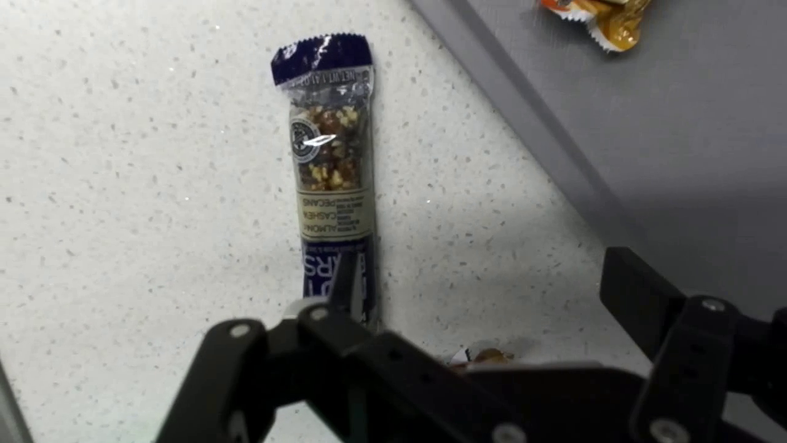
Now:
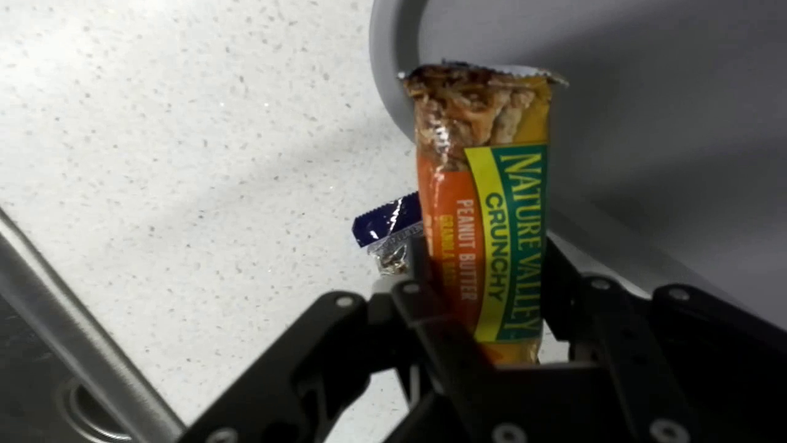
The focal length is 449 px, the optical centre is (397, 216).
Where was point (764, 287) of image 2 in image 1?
[698, 253]
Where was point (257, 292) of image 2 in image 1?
[130, 122]
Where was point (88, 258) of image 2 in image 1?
out of view
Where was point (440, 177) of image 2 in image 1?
moved
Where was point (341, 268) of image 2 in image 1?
[245, 115]
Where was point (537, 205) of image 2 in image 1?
moved
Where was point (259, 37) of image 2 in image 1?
out of view
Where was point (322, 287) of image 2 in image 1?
[215, 136]
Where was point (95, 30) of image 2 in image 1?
out of view
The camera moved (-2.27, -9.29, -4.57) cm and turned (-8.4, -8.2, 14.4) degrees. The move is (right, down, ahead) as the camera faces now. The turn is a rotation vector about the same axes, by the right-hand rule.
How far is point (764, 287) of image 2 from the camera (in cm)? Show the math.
Match in image 1: (698, 253)
Lens distortion: small
Without the rotation = (698, 253) rotated by (8.4, 8.2, -14.4) degrees = (797, 93)
Parallax in y = 93 - 287 = -194 px
Pixels from centre = 93 - 216 = -123 px
Depth = (focal length × move down - pixels from centre × move ahead) / parallax = (449 × (-9.29) - (-123) × (-4.57)) / (-194) = (-4171.21 - 562.11) / (-194) = -4733.32 / (-194) = 24.4 cm
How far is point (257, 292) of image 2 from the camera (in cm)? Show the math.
Match in image 1: (130, 122)
Lens distortion: small
Without the rotation = (130, 122) rotated by (8.4, 8.2, -14.4) degrees = (182, 121)
Parallax in y = 121 - 292 = -171 px
Pixels from centre = 121 - 216 = -95 px
Depth = (focal length × move down - pixels from centre × move ahead) / parallax = (449 × (-9.29) - (-95) × (-4.57)) / (-171) = (-4171.21 - 434.15) / (-171) = -4605.36 / (-171) = 26.9 cm
